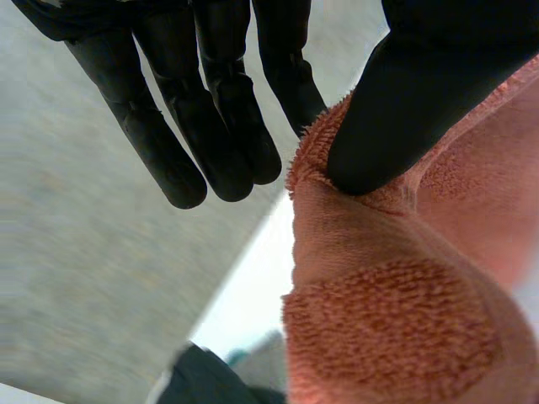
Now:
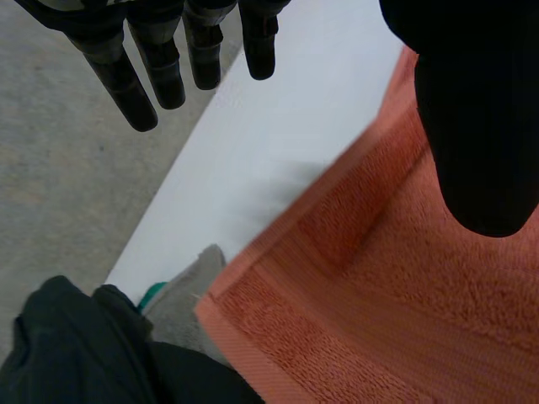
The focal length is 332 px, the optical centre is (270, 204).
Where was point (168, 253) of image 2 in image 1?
[238, 329]
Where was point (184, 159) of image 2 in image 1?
[247, 260]
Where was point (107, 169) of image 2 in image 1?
[196, 265]
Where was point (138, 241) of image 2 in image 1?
[212, 316]
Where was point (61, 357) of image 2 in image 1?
[210, 388]
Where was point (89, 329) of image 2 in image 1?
[222, 375]
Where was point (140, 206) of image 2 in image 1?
[213, 290]
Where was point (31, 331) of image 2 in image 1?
[186, 373]
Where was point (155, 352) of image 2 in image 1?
[253, 390]
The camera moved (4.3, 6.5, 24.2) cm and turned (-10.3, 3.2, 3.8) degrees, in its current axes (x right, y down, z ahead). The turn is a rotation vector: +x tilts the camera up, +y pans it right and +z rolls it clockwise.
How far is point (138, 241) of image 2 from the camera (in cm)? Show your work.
Same point in image 1: (212, 316)
Lens distortion: small
Without the rotation = (212, 316) rotated by (10.3, -3.2, -3.8) degrees = (201, 258)
Disparity in x = 201 - 138 = 63 px
Pixels from centre = 201 - 270 = -69 px
Depth = (focal length · move right - pixels from centre · move ahead) / disparity = (332 · 4.3 - (-69) · 24.2) / 63 = (1427.6 - (-1669.8)) / 63 = 3097.4 / 63 = 49.2 cm
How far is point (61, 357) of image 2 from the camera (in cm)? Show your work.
Same point in image 1: (210, 388)
Lens distortion: small
Without the rotation = (210, 388) rotated by (10.3, -3.2, -3.8) degrees = (206, 322)
Disparity in x = 206 - 61 = 145 px
Pixels from centre = 206 - 270 = -64 px
Depth = (focal length · move right - pixels from centre · move ahead) / disparity = (332 · 4.3 - (-64) · 24.2) / 145 = (1427.6 - (-1548.8)) / 145 = 2976.4 / 145 = 20.5 cm
